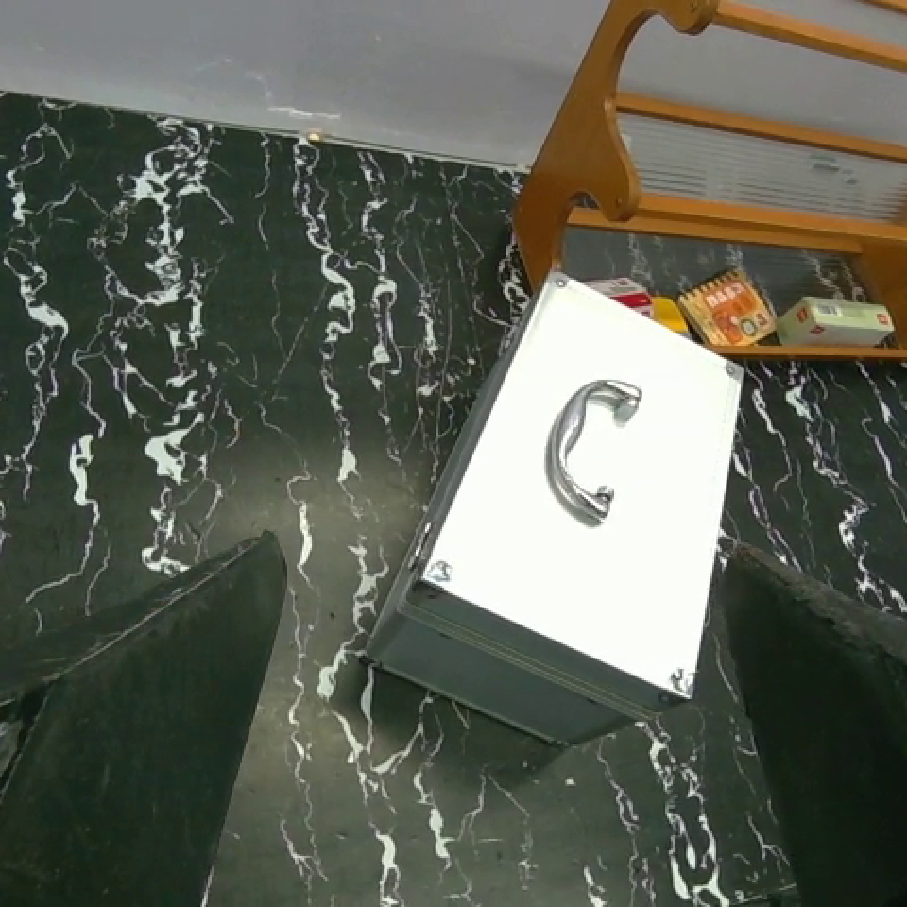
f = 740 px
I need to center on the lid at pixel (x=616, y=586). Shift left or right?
right

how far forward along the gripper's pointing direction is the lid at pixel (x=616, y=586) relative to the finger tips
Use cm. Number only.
12.4

